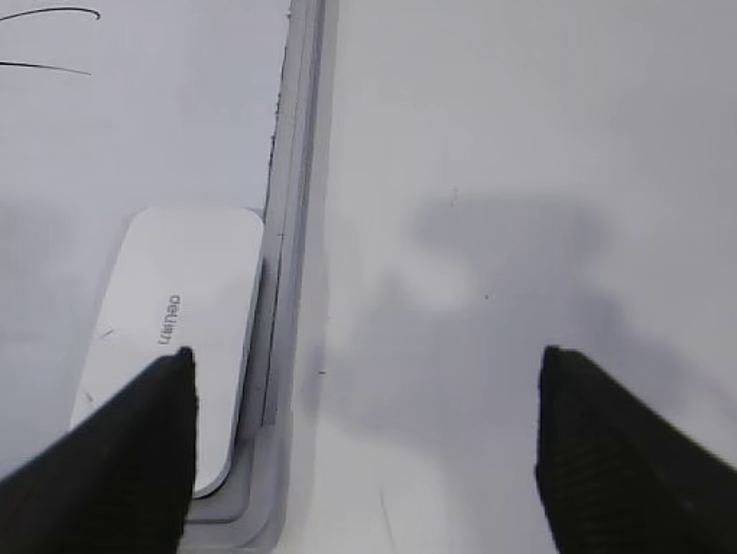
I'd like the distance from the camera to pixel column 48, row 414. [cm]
About 30.6cm from the camera.
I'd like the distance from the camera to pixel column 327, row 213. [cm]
About 38.1cm from the camera.
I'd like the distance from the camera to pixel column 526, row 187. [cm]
About 39.2cm from the camera.
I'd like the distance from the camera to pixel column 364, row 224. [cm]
About 37.7cm from the camera.
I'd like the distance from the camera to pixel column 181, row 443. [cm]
About 11.0cm from the camera.
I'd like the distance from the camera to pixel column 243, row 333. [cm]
About 29.3cm from the camera.
